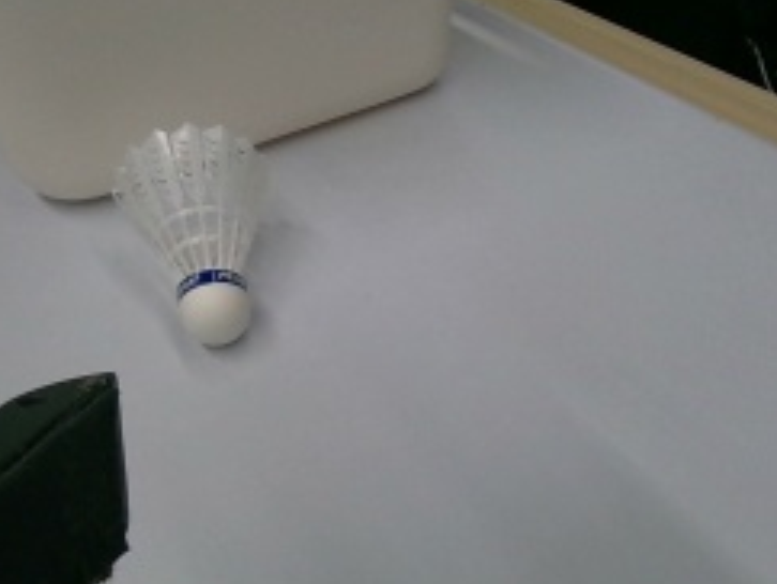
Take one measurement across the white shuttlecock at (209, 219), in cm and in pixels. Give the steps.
Real size ~ 6.8 cm
Edge pixels: (162, 133), (245, 284)
Size in the image = sqrt((245 - 162)**2 + (284 - 133)**2) = 172 px
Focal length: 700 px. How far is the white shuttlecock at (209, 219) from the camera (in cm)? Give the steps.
Depth = focal length * real size / size in the image = 700 * 6.8 / 172 = 27.7 cm
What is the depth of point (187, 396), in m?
0.256
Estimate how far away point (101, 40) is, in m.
0.279
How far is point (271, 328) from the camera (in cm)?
27.8
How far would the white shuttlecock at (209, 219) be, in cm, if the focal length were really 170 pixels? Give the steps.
Depth = focal length * real size / size in the image = 170 * 6.8 / 172 = 6.7 cm
